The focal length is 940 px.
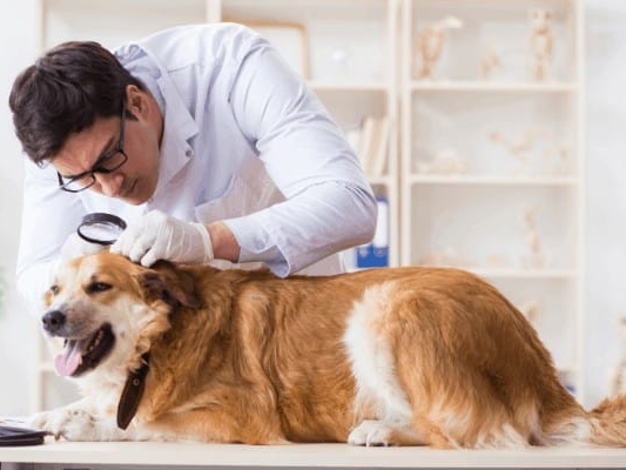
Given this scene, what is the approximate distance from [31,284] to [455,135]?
3.37m

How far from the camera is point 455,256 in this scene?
15.4 feet

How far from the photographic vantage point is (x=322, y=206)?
159cm

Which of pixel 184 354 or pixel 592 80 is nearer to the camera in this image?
pixel 184 354

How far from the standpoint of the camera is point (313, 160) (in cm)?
169

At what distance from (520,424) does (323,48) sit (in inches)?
146

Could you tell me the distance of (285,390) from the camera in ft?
4.52

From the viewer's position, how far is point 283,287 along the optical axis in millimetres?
1474

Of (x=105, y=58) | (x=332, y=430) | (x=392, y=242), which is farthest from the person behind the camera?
(x=392, y=242)

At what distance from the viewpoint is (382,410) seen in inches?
53.6

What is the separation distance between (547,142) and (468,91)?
19.1 inches

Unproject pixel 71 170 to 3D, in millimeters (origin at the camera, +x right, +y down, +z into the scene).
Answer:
(-425, -112, 1648)

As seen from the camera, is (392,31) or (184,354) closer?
(184,354)

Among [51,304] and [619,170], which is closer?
[51,304]

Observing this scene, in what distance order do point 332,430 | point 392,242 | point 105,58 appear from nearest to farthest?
1. point 332,430
2. point 105,58
3. point 392,242

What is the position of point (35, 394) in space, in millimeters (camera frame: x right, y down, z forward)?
(-1288, 740, 4356)

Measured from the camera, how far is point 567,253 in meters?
4.86

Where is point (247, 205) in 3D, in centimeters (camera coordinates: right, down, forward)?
(-14, -6, 195)

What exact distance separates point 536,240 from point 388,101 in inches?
39.6

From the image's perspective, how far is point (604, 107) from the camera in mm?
4954

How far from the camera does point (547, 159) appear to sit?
4725mm

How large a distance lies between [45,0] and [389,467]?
3938mm

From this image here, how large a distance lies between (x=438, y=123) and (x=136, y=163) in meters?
3.32
